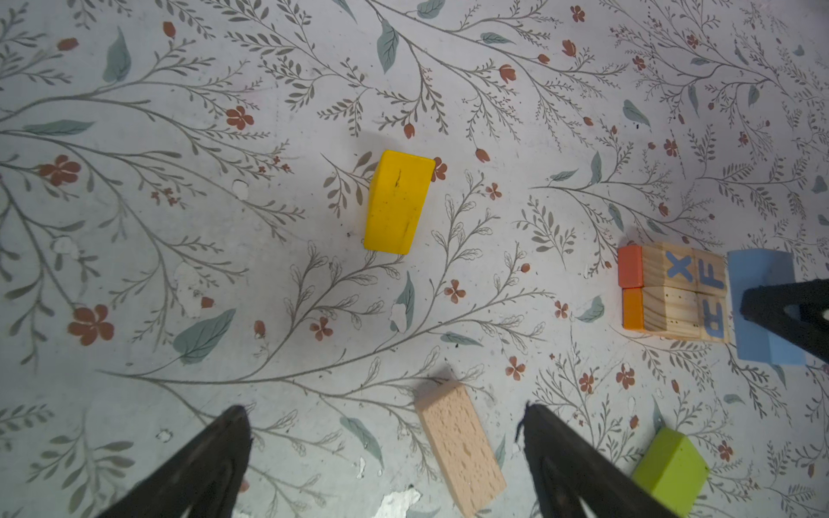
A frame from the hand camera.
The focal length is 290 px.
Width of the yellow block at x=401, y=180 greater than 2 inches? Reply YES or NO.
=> NO
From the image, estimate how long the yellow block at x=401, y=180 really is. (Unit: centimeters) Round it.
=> 6 centimeters
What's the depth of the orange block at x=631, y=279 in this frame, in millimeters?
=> 217 millimeters
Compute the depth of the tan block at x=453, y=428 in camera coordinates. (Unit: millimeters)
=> 162 millimeters
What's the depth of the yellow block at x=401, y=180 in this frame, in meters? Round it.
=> 0.16 meters
